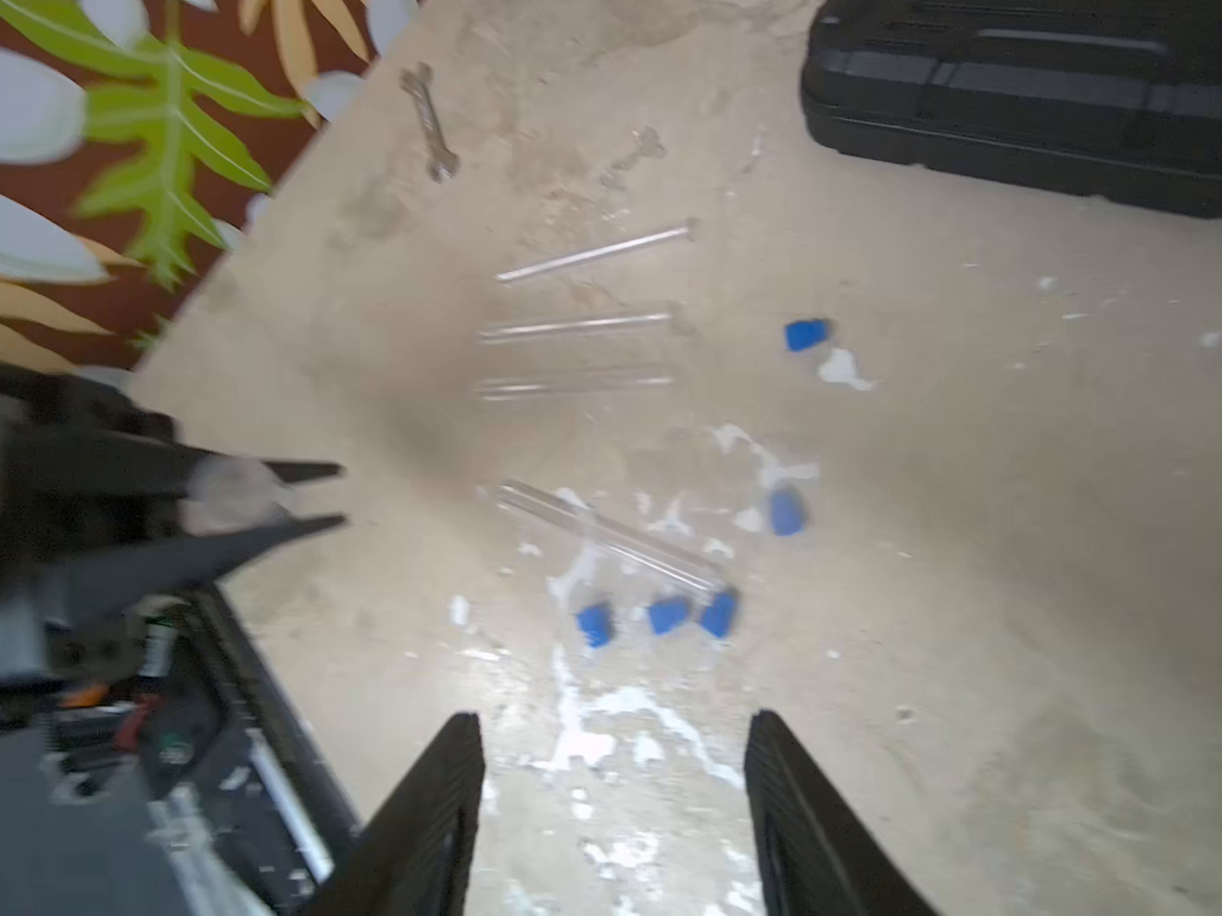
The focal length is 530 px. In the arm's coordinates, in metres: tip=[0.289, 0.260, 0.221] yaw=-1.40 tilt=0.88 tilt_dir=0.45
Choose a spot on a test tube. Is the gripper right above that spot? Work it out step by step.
Test tube: pixel (672, 563)
Going straight down, the gripper lands at: (737, 693)
Offset right in the image ≈ -0.032 m
Offset up in the image ≈ 0.064 m
Image right, in the arm's axes = (cos(yaw), sin(yaw)) = (cos(-1.40), sin(-1.40)) = (0.170, -0.985)
Image up, in the arm's axes = (-sin(yaw), cos(yaw)) = (0.985, 0.170)
Move = offset right × image right + offset up × image up = -0.032 × (0.170, -0.985) + 0.064 × (0.985, 0.170) = (0.058, 0.042) m
New position = tip + move = (0.289, 0.260) + (0.058, 0.042) = (0.347, 0.302) m
Length of the move = √(0.058² + 0.042²) = 0.072 m
Lined up (within 0.02 m)? 0.072 ≥ 0.02, so no
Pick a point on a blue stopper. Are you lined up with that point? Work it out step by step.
Blue stopper: pixel (809, 330)
Going straight down, the gripper lands at: (737, 693)
Offset right in the image ≈ 0.057 m
Offset up in the image ≈ 0.183 m
Image right, in the arm's axes = (cos(yaw), sin(yaw)) = (cos(-1.40), sin(-1.40)) = (0.170, -0.985)
Image up, in the arm's axes = (-sin(yaw), cos(yaw)) = (0.985, 0.170)
Move = offset right × image right + offset up × image up = 0.057 × (0.170, -0.985) + 0.183 × (0.985, 0.170) = (0.190, -0.025) m
New position = tip + move = (0.289, 0.260) + (0.190, -0.025) = (0.479, 0.235) m
Length of the move = √(0.190² + (-0.025)²) = 0.192 m
Lined up (within 0.02 m)? 0.192 ≥ 0.02, so no
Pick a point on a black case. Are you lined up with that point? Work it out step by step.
Black case: pixel (1176, 90)
Going straight down, the gripper lands at: (737, 693)
Offset right in the image ≈ 0.216 m
Offset up in the image ≈ 0.233 m
Image right, in the arm's axes = (cos(yaw), sin(yaw)) = (cos(-1.40), sin(-1.40)) = (0.170, -0.985)
Image up, in the arm's axes = (-sin(yaw), cos(yaw)) = (0.985, 0.170)
Move = offset right × image right + offset up × image up = 0.216 × (0.170, -0.985) + 0.233 × (0.985, 0.170) = (0.266, -0.173) m
New position = tip + move = (0.289, 0.260) + (0.266, -0.173) = (0.555, 0.087) m
Length of the move = √(0.266² + (-0.173)²) = 0.317 m
Lined up (within 0.02 m)? 0.317 ≥ 0.02, so no
